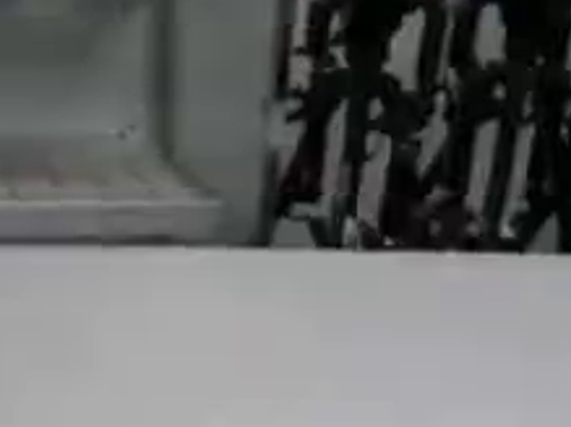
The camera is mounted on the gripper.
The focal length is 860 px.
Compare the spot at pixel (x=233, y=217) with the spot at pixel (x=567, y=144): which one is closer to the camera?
I'd say the spot at pixel (x=233, y=217).
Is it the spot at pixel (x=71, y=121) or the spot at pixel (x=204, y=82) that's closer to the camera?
The spot at pixel (x=204, y=82).
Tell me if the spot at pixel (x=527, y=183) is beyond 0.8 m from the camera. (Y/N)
Y.
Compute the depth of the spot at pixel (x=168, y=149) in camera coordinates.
Around 1.3 m.
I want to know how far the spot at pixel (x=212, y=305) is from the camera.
About 0.6 m from the camera.
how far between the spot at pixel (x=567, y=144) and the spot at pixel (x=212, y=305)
Around 1.1 m.
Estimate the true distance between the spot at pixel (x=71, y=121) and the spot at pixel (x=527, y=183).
Close to 0.8 m.
